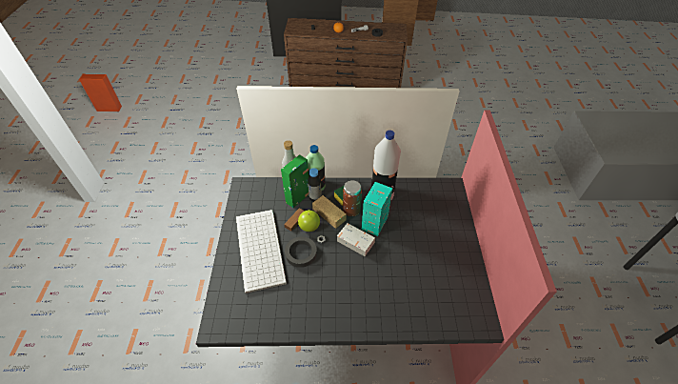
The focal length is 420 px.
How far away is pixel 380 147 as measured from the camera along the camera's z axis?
1.378 meters

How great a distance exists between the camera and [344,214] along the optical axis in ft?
4.827

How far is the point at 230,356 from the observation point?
1798 millimetres

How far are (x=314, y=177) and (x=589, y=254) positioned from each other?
1.589 metres

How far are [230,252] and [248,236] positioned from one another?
0.253ft

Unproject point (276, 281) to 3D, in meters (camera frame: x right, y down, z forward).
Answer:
(-0.200, 0.285, 1.330)

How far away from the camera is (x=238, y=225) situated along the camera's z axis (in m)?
1.471

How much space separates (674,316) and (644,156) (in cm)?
82.0

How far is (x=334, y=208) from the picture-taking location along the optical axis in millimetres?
1490

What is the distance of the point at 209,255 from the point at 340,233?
0.975m

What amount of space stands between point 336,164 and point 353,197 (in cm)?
68.9

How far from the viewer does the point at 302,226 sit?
4.698 feet

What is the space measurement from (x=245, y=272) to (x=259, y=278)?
0.183 ft

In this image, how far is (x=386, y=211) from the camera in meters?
1.431

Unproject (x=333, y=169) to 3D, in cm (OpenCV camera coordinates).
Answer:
(-2.9, -11.7, 212.0)

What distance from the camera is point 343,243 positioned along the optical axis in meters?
1.430

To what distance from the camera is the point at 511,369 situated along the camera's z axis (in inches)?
69.23

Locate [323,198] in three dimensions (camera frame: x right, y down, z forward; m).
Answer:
(-0.059, 0.024, 1.518)
